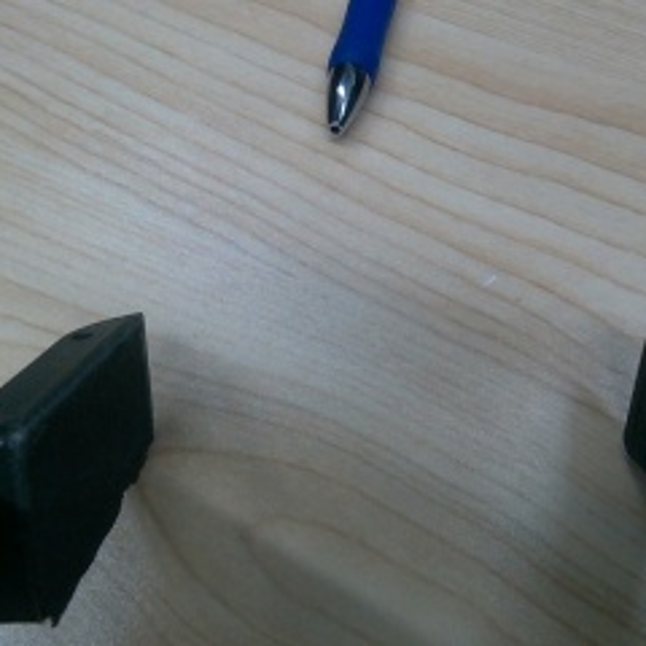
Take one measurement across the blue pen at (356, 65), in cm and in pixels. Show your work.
Actual span ≈ 1.1 cm
Opposite edges: (329, 58), (376, 71)
Span in pixels = √((376 − 329)² + (71 − 58)²) = 49 px
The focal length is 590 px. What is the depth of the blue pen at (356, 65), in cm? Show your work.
Distance = focal length × actual span / span in pixels = 590 × 1.1 / 49 = 13.2 cm
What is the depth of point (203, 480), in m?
0.10
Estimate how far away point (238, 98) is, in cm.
13.9
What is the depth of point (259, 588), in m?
0.10
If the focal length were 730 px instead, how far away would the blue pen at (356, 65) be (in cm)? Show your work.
Distance = focal length × actual span / span in pixels = 730 × 1.1 / 49 = 16.4 cm
